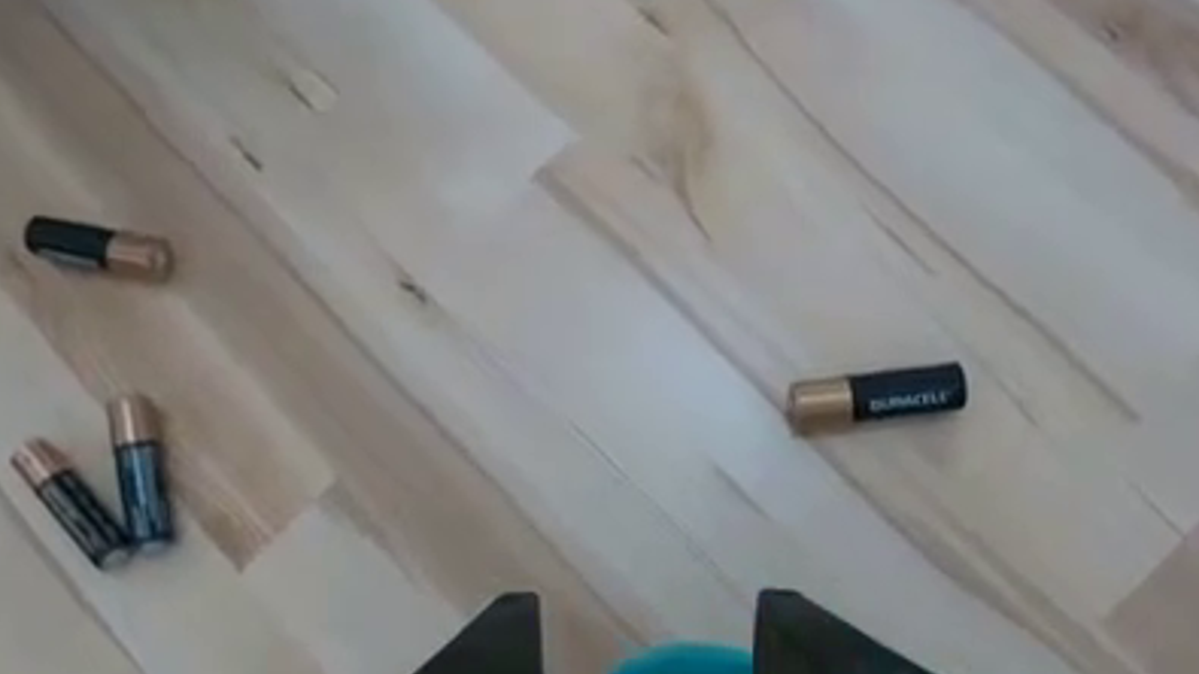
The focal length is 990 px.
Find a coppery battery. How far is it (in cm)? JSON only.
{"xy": [80, 247], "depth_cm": 32.7}
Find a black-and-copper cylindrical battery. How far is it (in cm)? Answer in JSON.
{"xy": [44, 466], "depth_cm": 31.9}
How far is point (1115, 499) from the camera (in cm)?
28.0
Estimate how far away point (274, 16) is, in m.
0.343
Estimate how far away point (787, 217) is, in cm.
30.6
